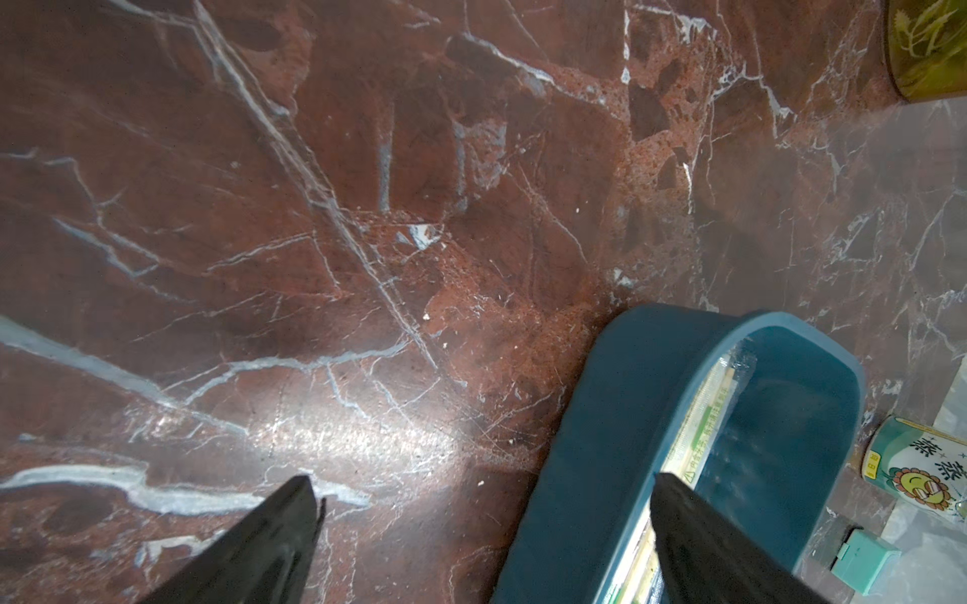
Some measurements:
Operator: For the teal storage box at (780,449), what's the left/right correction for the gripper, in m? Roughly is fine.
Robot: Estimate: 0.19 m to the right.
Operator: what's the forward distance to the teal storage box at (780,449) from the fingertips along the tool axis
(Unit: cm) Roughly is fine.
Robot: Around 9 cm forward.
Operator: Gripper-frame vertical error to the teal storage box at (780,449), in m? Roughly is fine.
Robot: It's 0.09 m down in the gripper's frame.
